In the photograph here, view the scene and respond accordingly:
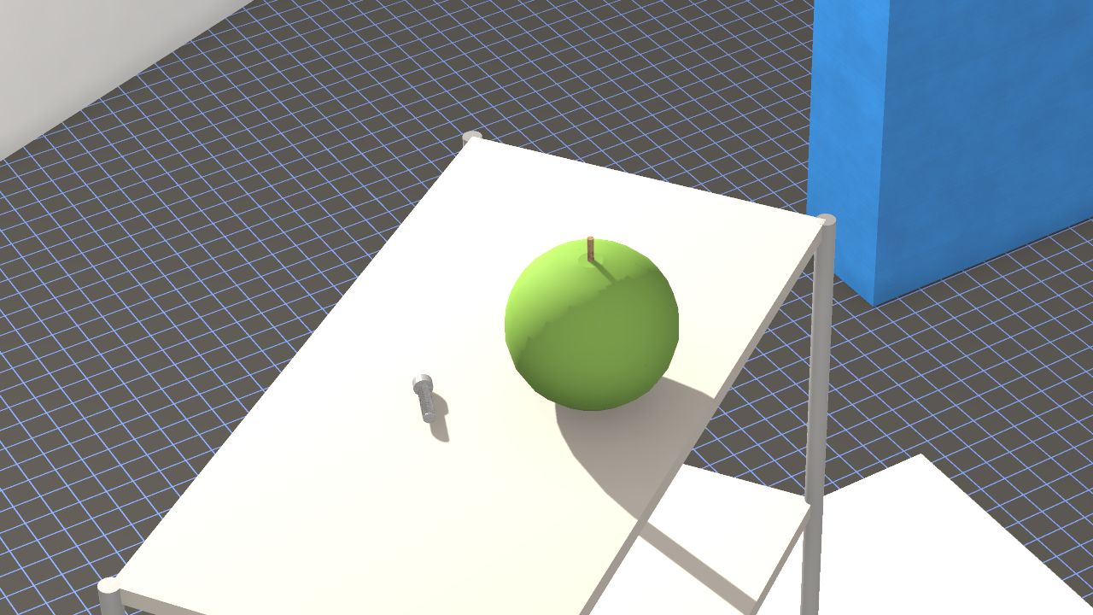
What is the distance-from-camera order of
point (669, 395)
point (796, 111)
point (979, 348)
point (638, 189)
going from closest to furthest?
point (669, 395) → point (638, 189) → point (979, 348) → point (796, 111)

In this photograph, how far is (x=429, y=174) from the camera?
3.865 m

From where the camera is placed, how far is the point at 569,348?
3.655 feet

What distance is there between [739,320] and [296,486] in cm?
19.4

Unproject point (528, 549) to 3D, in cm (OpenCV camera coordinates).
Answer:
(-0.7, 8.7, 109.1)

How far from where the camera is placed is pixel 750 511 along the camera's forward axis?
1.335 metres

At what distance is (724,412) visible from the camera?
136.78 inches

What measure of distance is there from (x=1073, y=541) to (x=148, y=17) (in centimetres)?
148.3

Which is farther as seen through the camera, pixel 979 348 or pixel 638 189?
pixel 979 348

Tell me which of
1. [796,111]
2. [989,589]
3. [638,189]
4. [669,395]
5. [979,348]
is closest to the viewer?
[669,395]

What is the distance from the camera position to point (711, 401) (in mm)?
1155

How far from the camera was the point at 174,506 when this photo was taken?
1114 mm

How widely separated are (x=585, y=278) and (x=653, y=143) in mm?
2799

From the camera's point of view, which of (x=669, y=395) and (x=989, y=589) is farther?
(x=989, y=589)

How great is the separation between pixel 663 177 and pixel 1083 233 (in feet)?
1.746

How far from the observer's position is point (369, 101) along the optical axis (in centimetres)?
400.2

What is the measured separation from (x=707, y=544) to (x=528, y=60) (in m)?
2.790

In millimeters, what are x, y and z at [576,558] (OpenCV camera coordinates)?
(11, 90, 1087)

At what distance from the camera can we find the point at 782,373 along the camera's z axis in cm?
352.9

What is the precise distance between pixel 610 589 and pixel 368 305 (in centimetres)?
18.0

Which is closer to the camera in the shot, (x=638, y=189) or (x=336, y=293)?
(x=638, y=189)

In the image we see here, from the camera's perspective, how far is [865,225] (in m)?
3.571

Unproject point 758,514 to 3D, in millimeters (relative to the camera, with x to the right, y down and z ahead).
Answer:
(94, 91, 1333)
